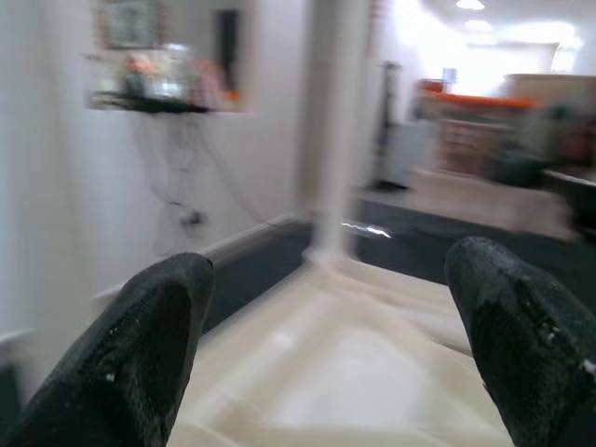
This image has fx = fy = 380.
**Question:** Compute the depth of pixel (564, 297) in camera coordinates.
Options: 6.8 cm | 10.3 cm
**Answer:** 6.8 cm

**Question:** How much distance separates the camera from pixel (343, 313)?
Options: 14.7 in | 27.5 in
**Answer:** 14.7 in

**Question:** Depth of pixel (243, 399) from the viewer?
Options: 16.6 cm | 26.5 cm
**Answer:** 26.5 cm

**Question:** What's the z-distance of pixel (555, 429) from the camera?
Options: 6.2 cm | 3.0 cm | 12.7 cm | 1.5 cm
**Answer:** 6.2 cm

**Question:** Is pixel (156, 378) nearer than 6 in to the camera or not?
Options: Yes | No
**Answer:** Yes

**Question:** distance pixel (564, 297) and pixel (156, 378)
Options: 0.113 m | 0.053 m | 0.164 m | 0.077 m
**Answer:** 0.077 m

